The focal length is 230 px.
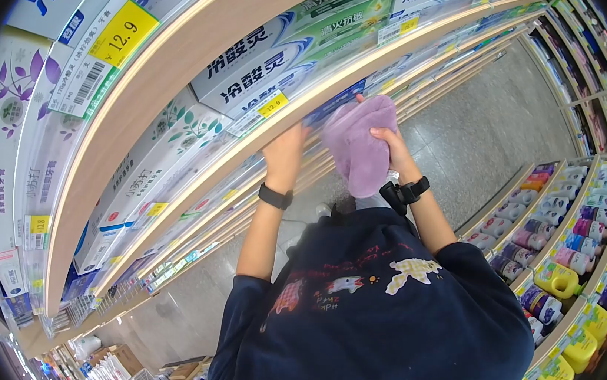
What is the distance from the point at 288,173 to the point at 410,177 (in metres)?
0.21

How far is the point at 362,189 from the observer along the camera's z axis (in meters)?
0.36

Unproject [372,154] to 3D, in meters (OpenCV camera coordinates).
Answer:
(0.109, -0.056, 0.344)

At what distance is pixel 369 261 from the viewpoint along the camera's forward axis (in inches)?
11.31

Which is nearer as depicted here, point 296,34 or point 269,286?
point 296,34

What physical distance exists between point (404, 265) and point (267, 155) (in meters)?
0.27

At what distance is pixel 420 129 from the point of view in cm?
132.0

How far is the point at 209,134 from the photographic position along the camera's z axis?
0.25 m

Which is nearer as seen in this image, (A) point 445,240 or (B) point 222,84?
(B) point 222,84

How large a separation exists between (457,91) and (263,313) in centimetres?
187.4

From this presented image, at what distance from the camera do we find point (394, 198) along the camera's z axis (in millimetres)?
417

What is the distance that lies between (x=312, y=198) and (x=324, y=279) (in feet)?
4.02

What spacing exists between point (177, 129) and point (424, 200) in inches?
15.42

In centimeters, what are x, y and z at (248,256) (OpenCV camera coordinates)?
(-9.6, 11.7, 38.0)

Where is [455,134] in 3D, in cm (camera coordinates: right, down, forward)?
(110.5, -41.1, 135.1)

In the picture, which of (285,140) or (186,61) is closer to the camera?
(186,61)

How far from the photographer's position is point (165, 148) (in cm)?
21.1

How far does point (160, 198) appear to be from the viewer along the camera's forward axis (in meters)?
0.30

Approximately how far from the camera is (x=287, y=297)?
0.26 m

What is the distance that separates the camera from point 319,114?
0.40m

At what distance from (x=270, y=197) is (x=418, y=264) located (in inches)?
9.76
